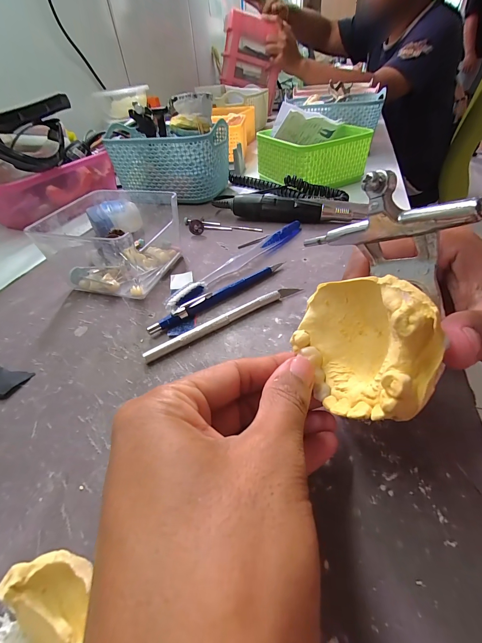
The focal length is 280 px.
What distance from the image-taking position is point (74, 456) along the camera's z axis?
15.0 cm

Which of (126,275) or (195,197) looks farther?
(195,197)

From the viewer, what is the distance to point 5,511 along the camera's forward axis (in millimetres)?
133

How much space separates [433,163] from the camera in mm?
1195

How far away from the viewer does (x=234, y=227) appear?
33.7 cm

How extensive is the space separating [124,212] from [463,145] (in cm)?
151.7

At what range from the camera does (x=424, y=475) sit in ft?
0.431

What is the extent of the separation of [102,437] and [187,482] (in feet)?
0.362

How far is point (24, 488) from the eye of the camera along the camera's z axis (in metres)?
0.140

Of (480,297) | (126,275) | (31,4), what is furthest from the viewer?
(31,4)

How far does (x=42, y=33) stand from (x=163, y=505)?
29.11 inches

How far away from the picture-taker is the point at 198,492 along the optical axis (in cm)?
6.8

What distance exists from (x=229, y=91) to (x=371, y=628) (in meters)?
0.902

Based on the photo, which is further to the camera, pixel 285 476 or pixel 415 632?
pixel 415 632

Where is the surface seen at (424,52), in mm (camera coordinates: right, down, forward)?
(547, -804, 827)

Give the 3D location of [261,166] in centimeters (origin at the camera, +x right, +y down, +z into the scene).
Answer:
(3.3, -25.0, 44.7)

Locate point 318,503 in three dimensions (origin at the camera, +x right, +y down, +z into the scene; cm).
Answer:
(3.5, 8.3, 12.6)

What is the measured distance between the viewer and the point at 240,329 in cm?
21.0

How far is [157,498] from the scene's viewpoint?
0.222 ft

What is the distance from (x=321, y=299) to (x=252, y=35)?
3.560ft

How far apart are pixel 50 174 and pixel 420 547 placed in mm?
491

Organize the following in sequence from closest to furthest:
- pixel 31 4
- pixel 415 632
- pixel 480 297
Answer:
pixel 415 632
pixel 480 297
pixel 31 4

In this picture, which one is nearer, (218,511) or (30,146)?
(218,511)
